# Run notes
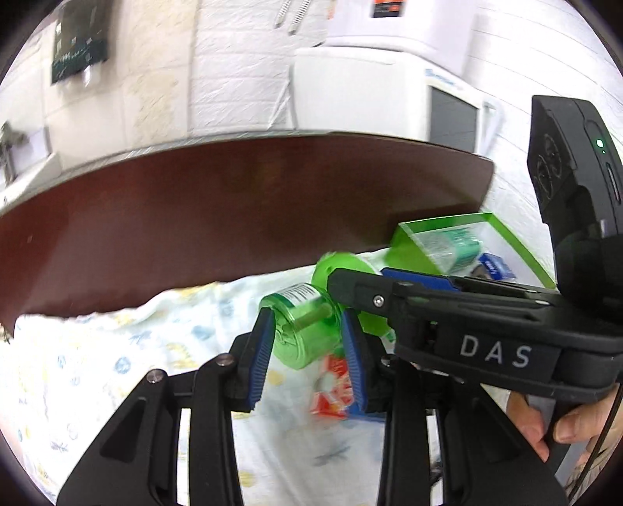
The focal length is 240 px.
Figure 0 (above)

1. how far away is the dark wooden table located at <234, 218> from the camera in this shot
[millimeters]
188 millimetres
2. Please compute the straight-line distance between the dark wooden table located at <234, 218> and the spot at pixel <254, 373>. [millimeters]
143 millimetres
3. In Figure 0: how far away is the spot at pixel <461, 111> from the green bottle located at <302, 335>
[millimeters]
392 millimetres
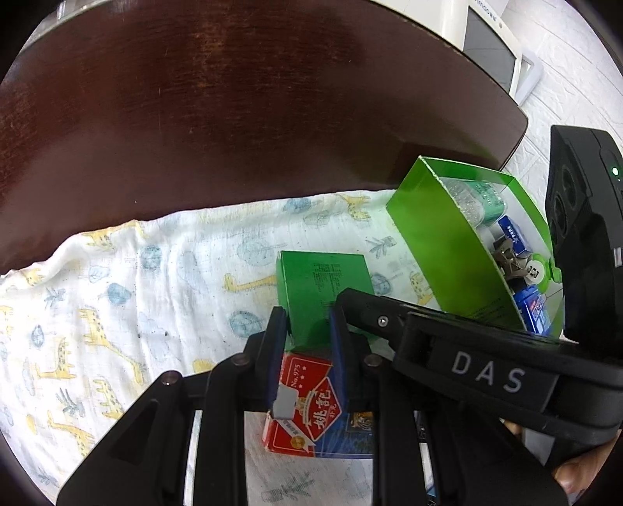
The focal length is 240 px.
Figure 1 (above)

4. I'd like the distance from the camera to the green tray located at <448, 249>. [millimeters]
165 millimetres
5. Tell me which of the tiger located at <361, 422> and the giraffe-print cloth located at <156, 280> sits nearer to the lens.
the tiger
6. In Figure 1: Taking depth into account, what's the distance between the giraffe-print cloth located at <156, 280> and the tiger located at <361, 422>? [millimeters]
155 millimetres
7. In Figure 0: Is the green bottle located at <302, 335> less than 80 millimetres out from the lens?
nope
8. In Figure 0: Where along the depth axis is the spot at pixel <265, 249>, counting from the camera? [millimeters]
225 millimetres
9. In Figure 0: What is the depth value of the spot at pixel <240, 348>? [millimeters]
82 millimetres
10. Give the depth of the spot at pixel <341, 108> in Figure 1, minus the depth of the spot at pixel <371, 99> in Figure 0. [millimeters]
-165 millimetres
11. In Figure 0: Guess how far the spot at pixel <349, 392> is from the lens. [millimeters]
176 millimetres
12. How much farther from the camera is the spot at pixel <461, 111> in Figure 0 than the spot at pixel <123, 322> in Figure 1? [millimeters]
157 millimetres
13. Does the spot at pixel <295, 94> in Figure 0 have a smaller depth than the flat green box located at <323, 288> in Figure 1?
nope
